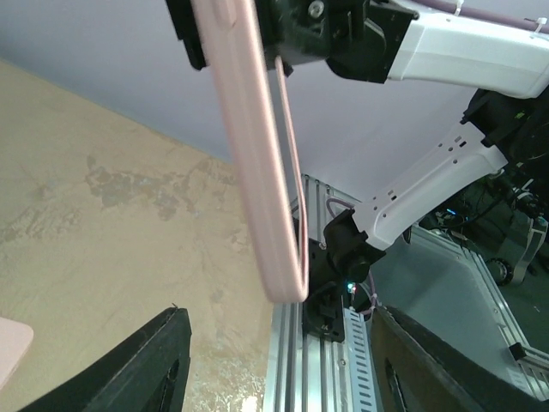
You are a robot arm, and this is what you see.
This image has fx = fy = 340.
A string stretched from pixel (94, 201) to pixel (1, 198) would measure 0.11m.
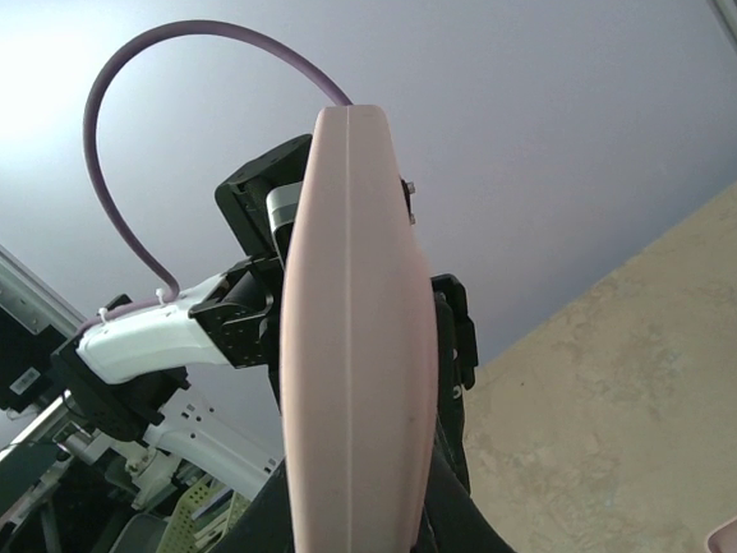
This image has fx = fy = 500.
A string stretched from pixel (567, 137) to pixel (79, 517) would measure 3.75m.
